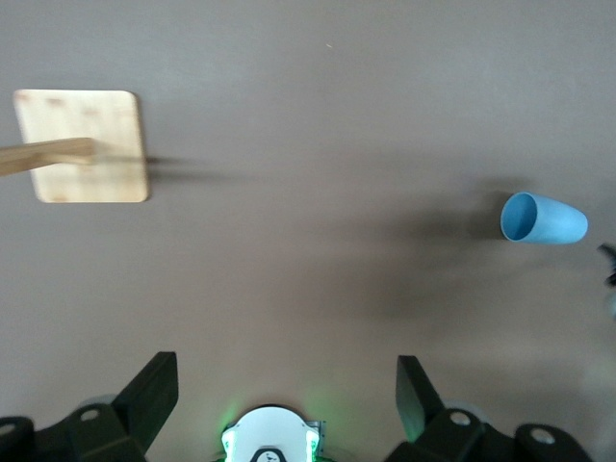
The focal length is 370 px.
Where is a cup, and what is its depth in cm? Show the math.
Location: (533, 218)
Edge pixels: (502, 215), (587, 222)
Size in pixels = √((587 - 502)² + (222 - 215)²) = 85 px
True size ≈ 12.7 cm
Distance from the camera = focal length × true size / size in pixels = 370 × 12.7 / 85 = 55.3 cm
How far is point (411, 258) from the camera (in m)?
0.633
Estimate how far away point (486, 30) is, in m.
0.526
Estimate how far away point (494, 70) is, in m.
0.544
